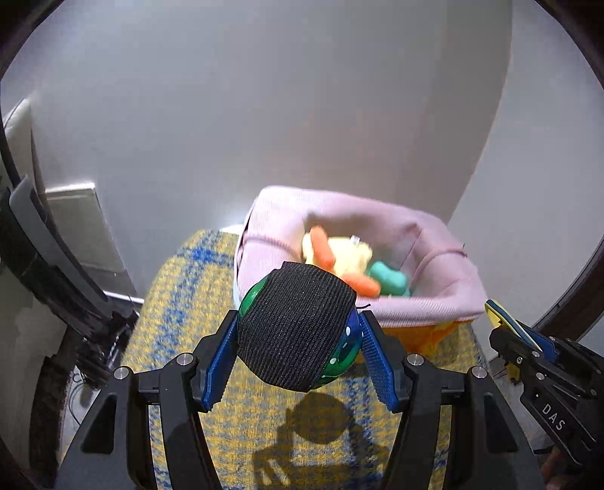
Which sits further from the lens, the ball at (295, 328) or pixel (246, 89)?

Pixel (246, 89)

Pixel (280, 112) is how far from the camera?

33.7 cm

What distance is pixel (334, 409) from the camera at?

23.1 cm

